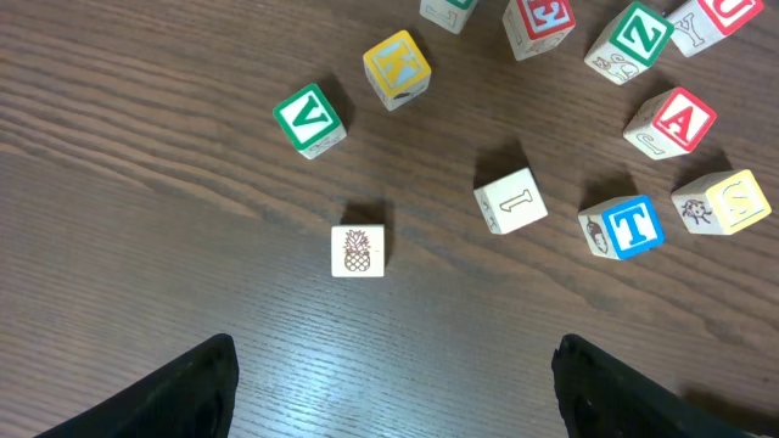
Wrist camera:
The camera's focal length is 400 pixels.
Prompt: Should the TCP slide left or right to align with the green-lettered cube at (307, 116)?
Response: left

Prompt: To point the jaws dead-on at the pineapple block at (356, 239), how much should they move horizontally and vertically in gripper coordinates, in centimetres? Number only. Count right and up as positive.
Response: (-2.0, -3.8)

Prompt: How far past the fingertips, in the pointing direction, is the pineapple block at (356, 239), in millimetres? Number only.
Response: 129

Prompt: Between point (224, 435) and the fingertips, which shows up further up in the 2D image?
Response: the fingertips

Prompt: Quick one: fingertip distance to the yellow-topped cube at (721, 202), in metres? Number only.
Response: 0.239

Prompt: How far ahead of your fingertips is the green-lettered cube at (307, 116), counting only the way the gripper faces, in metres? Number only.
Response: 0.160

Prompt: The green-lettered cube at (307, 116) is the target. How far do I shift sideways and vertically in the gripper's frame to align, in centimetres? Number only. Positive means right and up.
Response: (-4.8, 2.6)

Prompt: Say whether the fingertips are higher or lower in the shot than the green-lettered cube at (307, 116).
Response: lower

